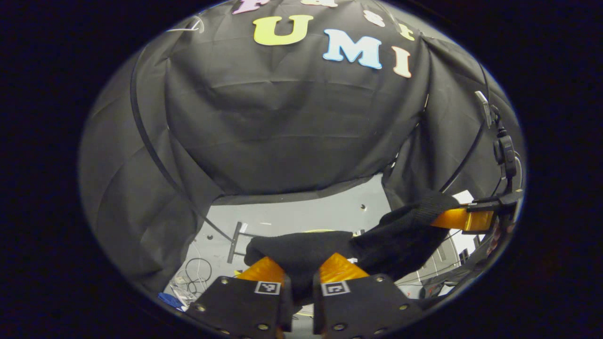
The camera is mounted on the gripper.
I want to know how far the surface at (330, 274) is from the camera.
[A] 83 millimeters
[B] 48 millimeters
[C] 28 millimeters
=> [A]
